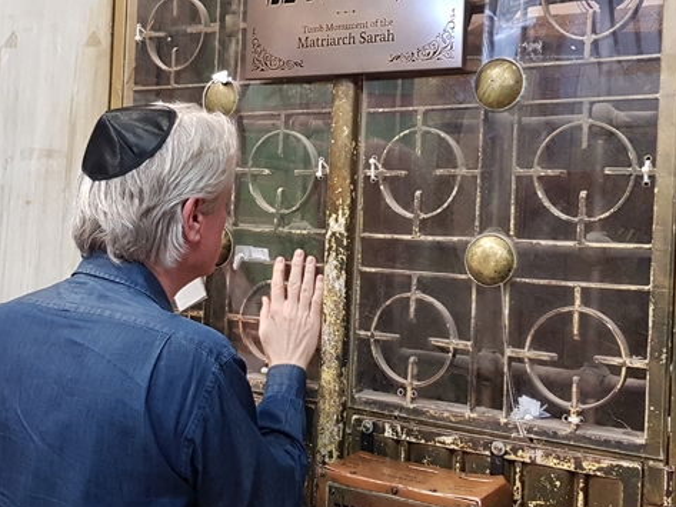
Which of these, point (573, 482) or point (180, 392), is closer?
point (180, 392)

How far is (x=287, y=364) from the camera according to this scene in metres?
1.57

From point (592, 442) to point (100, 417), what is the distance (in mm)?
996

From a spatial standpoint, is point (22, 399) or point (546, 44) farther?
point (546, 44)

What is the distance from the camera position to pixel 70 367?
1.22 metres

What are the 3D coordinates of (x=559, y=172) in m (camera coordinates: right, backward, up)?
(0.47, -1.76, 0.17)

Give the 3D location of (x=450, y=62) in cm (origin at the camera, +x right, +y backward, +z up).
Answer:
(25, -184, 42)

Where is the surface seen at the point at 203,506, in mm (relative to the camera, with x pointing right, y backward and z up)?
(-192, -1234, -363)

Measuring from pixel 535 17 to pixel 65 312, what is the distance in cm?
114

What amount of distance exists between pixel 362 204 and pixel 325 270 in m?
0.18

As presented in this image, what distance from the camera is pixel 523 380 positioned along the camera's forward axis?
1.81 meters

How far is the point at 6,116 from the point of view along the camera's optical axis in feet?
8.40

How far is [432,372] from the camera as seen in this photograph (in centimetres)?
192

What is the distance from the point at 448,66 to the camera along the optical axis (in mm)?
1843

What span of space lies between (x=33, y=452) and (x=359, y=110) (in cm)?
110

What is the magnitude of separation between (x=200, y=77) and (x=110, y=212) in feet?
3.26

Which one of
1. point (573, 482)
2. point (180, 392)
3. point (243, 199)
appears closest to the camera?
point (180, 392)

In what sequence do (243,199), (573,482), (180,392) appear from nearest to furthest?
(180,392)
(573,482)
(243,199)

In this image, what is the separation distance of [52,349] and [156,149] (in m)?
0.34

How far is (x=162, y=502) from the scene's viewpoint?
3.94 ft

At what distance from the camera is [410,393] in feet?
6.33

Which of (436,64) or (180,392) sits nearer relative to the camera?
(180,392)

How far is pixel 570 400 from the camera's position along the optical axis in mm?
1750
